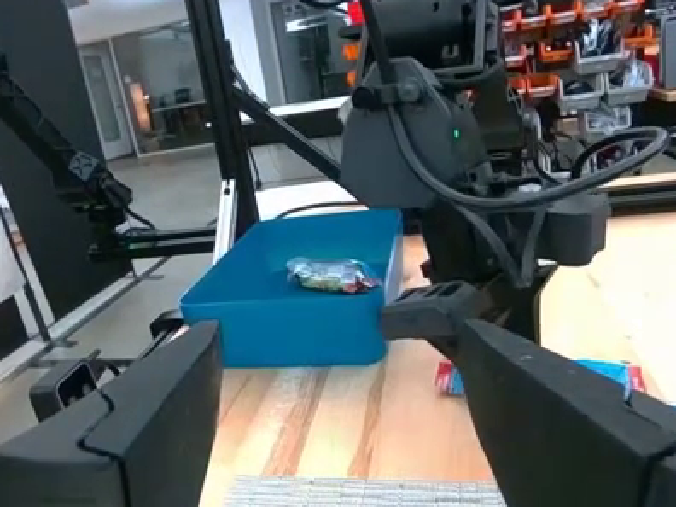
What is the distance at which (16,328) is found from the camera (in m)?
2.520

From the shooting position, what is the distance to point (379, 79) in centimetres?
28.7

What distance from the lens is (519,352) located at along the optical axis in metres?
0.092

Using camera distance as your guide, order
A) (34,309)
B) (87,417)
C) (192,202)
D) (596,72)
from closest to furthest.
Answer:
(87,417) < (596,72) < (34,309) < (192,202)

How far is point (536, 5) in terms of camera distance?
2.103m

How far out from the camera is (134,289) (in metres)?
3.245

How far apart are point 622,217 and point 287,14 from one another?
4497mm

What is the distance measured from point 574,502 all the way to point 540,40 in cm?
235.1

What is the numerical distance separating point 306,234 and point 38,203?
8.225 ft

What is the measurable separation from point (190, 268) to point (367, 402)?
320.2 centimetres

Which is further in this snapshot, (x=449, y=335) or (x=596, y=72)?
(x=596, y=72)

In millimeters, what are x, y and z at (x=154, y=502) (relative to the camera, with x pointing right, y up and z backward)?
(-23, -31, -66)

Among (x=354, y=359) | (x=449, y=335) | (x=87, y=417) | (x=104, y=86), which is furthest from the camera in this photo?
(x=104, y=86)

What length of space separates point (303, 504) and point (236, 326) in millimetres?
185

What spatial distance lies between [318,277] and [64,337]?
258.2 centimetres

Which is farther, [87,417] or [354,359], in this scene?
[354,359]

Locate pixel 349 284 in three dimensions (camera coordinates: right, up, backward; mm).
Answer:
(10, -32, -591)

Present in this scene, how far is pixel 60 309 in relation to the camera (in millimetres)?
2808

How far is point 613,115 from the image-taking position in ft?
6.965

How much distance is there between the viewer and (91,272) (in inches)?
120.39

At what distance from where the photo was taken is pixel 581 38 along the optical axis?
2.088 metres

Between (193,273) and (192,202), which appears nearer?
(193,273)

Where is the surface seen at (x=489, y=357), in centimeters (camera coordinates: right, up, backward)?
(2.5, -1.7, -9.5)
